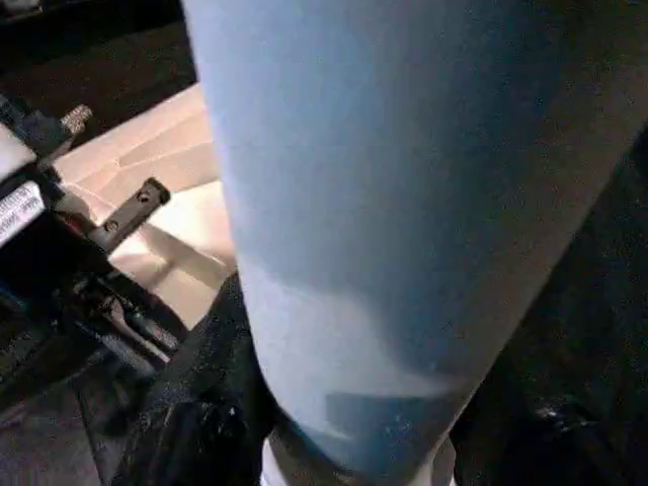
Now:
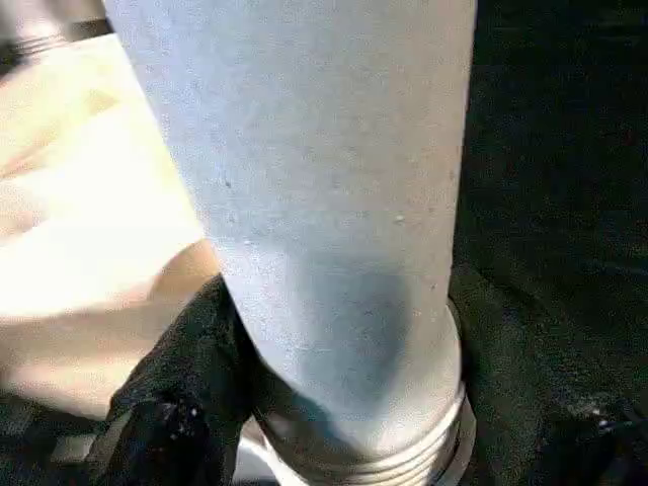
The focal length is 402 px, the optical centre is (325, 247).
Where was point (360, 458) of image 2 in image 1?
out of view
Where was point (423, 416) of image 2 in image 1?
out of view
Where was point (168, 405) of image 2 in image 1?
on the gripper
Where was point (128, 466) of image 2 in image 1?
on the gripper
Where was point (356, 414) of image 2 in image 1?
out of view
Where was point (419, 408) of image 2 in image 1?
out of view
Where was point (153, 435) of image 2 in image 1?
on the gripper
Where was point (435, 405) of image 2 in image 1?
out of view
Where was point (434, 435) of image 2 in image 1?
out of view
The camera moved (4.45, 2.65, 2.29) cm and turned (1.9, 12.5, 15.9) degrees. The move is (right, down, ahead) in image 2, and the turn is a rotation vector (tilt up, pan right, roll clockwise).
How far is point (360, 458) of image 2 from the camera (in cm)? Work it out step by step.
Same point in image 1: out of view, so can't triangulate
Depth ≈ 8.3 cm
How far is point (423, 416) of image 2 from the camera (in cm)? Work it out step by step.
Same point in image 1: out of view, so can't triangulate
Depth ≈ 8.2 cm
